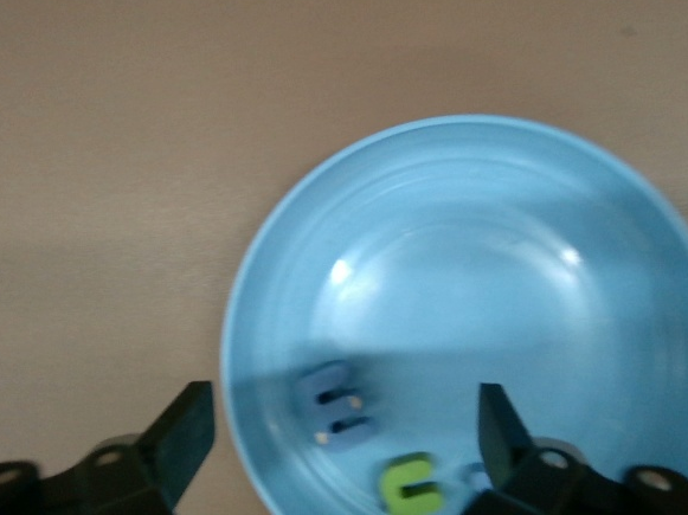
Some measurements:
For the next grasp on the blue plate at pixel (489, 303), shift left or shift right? right
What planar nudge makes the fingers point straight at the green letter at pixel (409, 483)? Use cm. right: 2.5 cm; down: 4.8 cm
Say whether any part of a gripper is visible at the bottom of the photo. Yes, it is.
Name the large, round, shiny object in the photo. It is a blue plate.
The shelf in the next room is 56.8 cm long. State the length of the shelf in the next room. 56.8 cm
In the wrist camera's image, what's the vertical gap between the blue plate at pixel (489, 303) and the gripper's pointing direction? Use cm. up: 2.9 cm
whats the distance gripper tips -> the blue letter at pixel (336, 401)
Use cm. 3.4 cm
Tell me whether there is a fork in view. No, there isn't.
